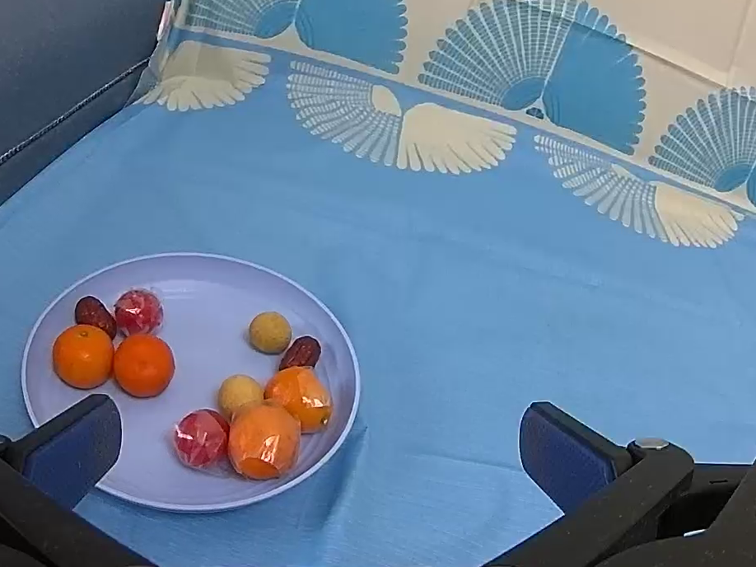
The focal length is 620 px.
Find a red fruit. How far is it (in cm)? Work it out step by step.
Position in the image: (200, 437)
Endpoints: (189, 413), (213, 462)
Apparent size = √((213 − 189)² + (462 − 413)²) = 55 px
Actual size ≈ 2.9 cm
Distance = focal length × actual size / apparent size = 620 × 2.9 / 55 = 32.7 cm
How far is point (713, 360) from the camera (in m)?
0.444
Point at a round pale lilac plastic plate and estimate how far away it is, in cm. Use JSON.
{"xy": [209, 296], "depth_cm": 42.2}
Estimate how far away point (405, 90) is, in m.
0.714
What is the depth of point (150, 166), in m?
0.554
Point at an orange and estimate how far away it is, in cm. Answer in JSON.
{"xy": [81, 352], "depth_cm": 33.7}
